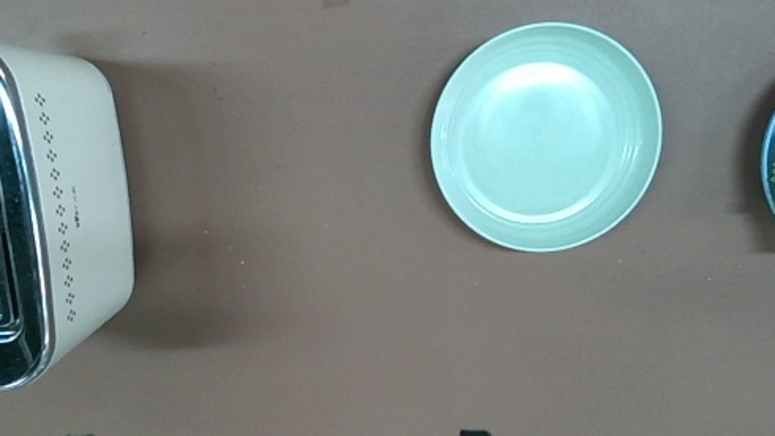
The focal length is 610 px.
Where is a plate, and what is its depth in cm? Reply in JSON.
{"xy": [548, 120], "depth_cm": 54.7}
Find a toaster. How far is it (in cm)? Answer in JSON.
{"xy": [2, 130], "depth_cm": 39.6}
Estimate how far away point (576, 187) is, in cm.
55.5
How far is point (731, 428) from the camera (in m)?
0.591
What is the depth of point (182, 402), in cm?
62.1
